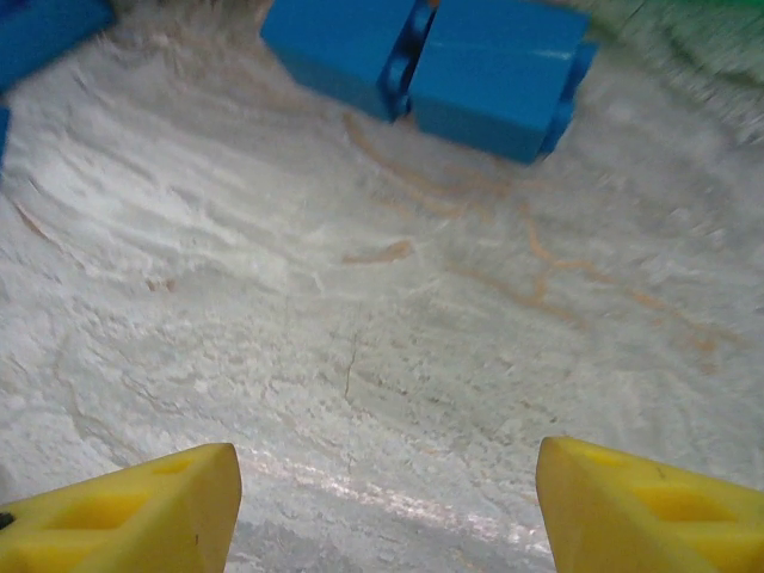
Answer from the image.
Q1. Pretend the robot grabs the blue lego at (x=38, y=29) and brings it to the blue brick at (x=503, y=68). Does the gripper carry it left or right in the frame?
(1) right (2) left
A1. 1

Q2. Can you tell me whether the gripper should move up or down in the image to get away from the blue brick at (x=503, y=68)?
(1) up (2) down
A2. 2

